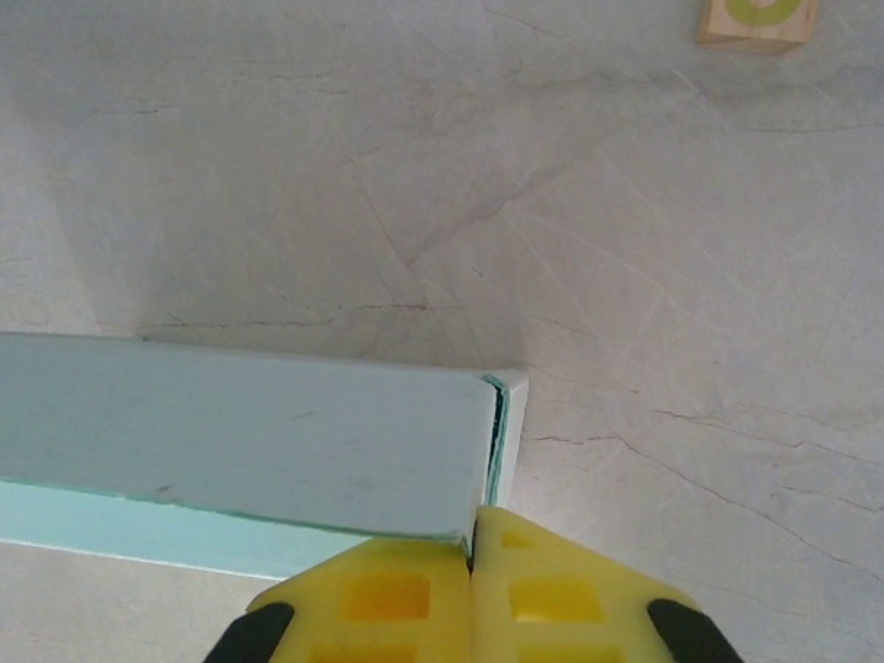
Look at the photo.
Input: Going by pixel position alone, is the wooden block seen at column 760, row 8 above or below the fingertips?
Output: above
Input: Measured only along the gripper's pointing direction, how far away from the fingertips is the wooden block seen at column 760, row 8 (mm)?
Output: 120
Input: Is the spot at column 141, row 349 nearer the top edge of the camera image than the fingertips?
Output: yes
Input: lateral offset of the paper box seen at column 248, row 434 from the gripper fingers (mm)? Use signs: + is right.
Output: -35
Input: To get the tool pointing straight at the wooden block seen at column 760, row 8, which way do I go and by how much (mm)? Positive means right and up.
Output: [+85, +82]
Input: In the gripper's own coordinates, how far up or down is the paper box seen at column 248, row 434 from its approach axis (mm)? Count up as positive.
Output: +17
